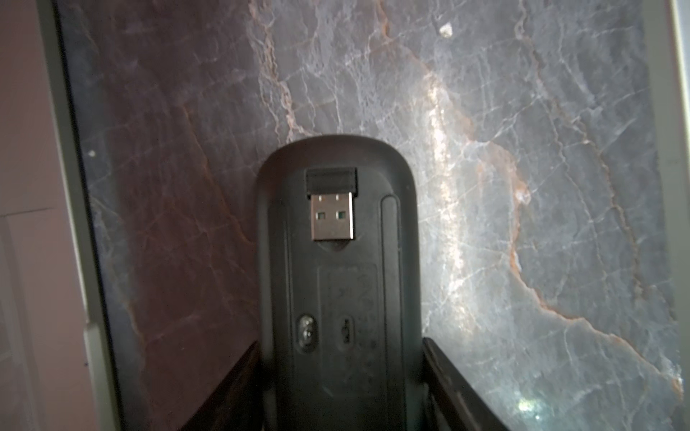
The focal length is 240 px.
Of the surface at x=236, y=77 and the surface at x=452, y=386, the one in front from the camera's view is the surface at x=452, y=386.
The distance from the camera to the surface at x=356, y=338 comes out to 7 cm.
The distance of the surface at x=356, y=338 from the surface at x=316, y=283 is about 2 cm.
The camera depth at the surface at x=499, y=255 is 10 cm.
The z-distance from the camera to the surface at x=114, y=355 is 10 cm.
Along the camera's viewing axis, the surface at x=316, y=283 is 7 cm out.
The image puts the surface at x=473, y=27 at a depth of 10 cm.
